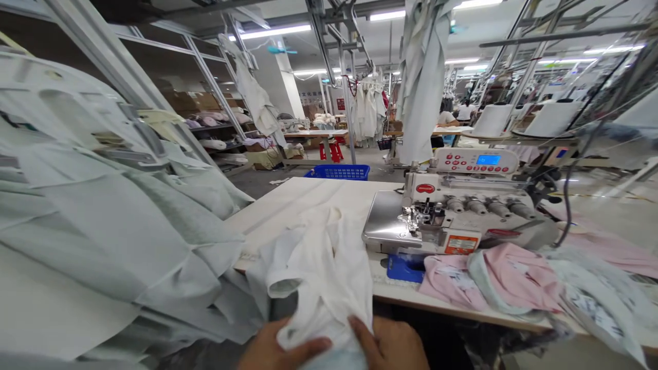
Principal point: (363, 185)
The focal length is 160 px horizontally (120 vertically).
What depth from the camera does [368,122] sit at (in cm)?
253.8

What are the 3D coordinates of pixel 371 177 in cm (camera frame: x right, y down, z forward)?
(13.1, -19.0, 283.9)

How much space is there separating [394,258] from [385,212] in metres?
0.136

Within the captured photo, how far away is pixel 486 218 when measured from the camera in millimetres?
315

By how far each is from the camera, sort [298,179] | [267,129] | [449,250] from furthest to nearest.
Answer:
1. [267,129]
2. [298,179]
3. [449,250]

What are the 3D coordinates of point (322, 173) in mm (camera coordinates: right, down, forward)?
(-578, -209, 2250)

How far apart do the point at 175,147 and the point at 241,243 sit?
1.277 ft

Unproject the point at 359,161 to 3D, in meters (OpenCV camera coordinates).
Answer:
(-0.095, -0.645, 3.282)

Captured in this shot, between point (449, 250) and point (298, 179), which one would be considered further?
point (298, 179)

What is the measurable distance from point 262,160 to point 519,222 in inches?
135.00

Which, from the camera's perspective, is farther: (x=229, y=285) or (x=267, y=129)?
(x=267, y=129)

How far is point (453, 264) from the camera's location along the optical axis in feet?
1.089

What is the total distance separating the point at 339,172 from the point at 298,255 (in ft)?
6.495

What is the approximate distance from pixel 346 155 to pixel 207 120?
2674 millimetres

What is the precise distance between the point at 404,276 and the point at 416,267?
6.6 centimetres

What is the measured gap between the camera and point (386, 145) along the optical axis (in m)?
2.410

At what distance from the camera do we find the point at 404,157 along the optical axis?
1073 mm

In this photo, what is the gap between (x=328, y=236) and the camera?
0.413 metres

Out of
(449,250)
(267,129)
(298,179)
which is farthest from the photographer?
(267,129)

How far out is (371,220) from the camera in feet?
1.214

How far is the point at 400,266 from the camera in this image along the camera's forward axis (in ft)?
1.153

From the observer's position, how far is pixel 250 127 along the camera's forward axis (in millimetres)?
3892
